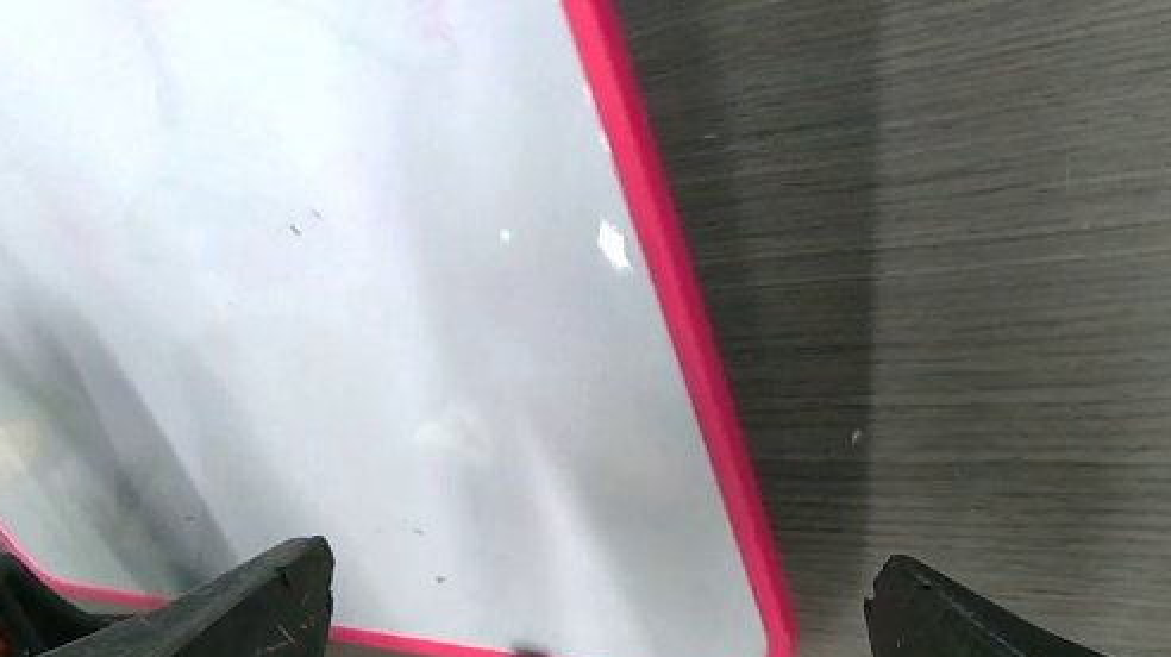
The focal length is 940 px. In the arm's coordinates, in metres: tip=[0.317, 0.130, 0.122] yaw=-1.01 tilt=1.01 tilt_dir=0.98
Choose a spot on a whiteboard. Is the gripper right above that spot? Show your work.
Whiteboard: pixel (262, 229)
Spot straight below the gripper: (737, 545)
Gap right in the image ≈ -0.088 m
Gap up in the image ≈ 0.067 m
Image right, in the arm's axes = (cos(yaw), sin(yaw)) = (cos(-1.01), sin(-1.01)) = (0.532, -0.847)
Image up, in the arm's axes = (-sin(yaw), cos(yaw)) = (0.847, 0.532)
Move = gap right × image right + gap up × image up = -0.088 × (0.532, -0.847) + 0.067 × (0.847, 0.532) = (0.010, 0.110) m
New position = tip + move = (0.317, 0.130) + (0.010, 0.110) = (0.327, 0.240) m
Distance to move = √(0.010² + 0.110²) = 0.110 m
Lined up (within 0.02 m)? 0.110 ≥ 0.02, so no
